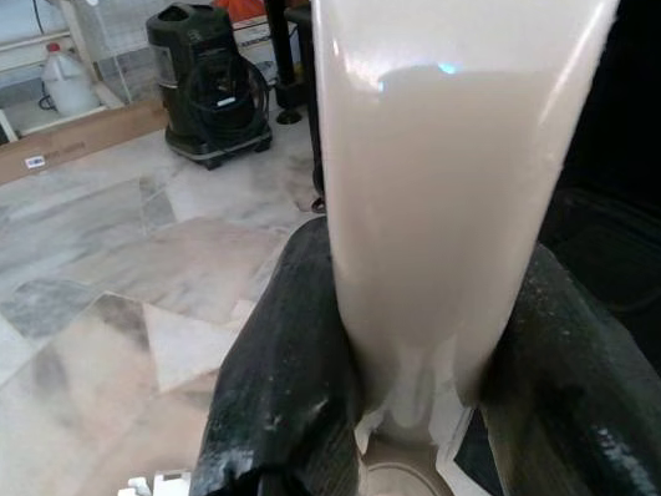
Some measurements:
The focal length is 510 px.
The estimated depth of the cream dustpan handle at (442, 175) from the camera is 78 millimetres.
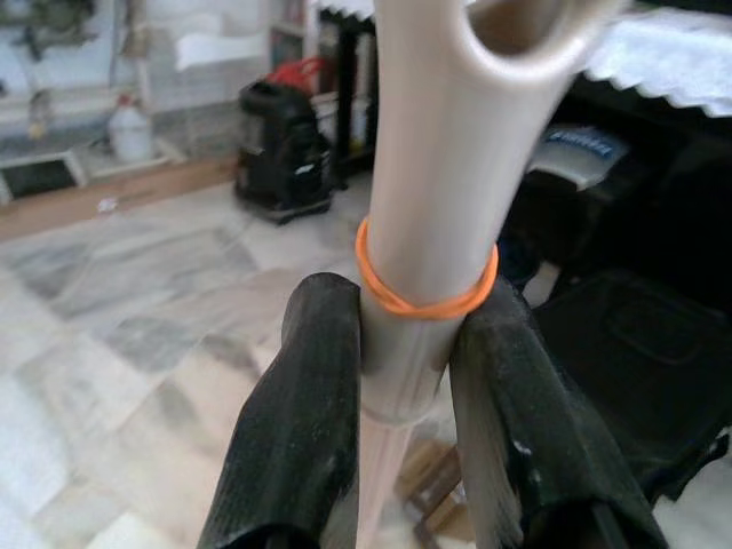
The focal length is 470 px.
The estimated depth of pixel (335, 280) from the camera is 90 millimetres.
